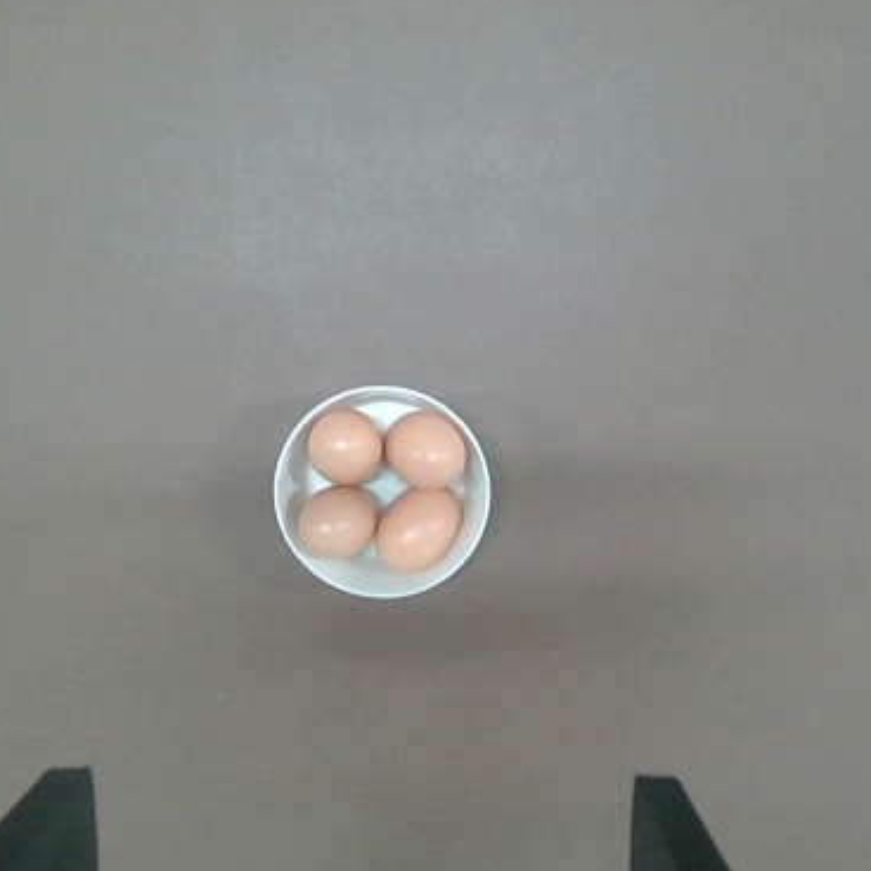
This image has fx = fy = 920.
Looking at this photo, what's the depth of the bowl @ (x=365, y=578)? In mm, please. No need to be exact. Format: JSON Answer: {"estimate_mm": 521}
What forward distance along the gripper's pointing direction separates the fingertips from the orange-brown egg @ (x=339, y=519)? In mm, please. No need to be exact. Format: JSON Answer: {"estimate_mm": 341}
Is the gripper more to the left than the orange-brown egg @ (x=339, y=519) is? Format: JSON Answer: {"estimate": false}
For alignment with the bowl @ (x=365, y=578), is a left correction of the hand required? Format: JSON Answer: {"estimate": true}
